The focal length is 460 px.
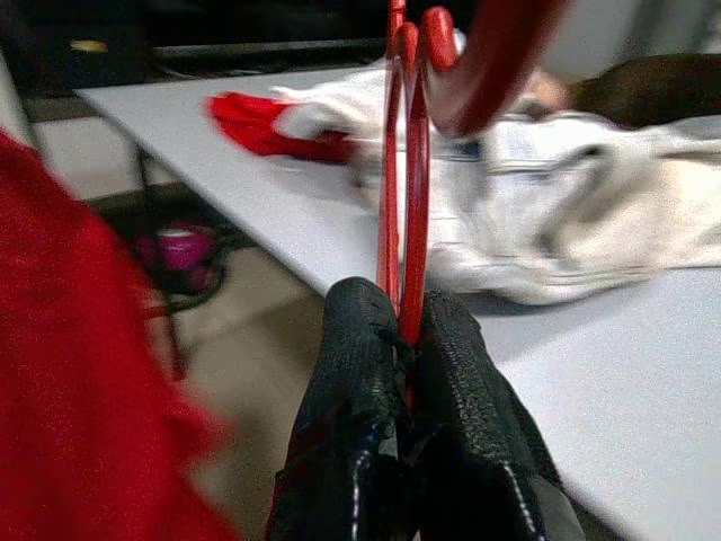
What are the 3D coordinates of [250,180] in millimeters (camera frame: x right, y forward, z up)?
(-106, 463, 87)

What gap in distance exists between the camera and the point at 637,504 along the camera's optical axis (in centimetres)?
20.7

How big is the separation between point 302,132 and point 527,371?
330 mm

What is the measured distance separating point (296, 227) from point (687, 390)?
295mm

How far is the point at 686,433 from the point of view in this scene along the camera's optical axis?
24.1cm

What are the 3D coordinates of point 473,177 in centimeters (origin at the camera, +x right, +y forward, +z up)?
(9.4, 36.3, 7.1)

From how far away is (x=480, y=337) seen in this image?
0.248ft

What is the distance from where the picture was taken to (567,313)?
31.3 cm

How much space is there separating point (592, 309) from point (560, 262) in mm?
62

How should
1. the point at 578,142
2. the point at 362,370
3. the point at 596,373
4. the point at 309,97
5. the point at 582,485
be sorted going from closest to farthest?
1. the point at 362,370
2. the point at 582,485
3. the point at 596,373
4. the point at 578,142
5. the point at 309,97

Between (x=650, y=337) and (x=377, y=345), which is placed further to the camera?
(x=650, y=337)

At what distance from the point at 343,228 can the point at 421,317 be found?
0.32 meters

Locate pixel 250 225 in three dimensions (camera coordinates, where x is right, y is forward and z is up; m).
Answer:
(-0.089, 0.387, 0.035)

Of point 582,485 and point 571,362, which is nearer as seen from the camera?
point 582,485

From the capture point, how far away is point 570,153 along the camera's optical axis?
1.100 ft

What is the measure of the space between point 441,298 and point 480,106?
0.04 metres

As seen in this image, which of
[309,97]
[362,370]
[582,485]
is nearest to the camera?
[362,370]

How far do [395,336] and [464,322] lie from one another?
1.3 cm

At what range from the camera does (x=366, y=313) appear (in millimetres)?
75

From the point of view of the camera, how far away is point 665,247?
322 mm

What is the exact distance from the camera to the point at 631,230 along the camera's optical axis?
30.5 centimetres

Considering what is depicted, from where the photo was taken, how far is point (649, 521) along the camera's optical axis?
0.20 m

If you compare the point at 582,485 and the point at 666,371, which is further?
the point at 666,371
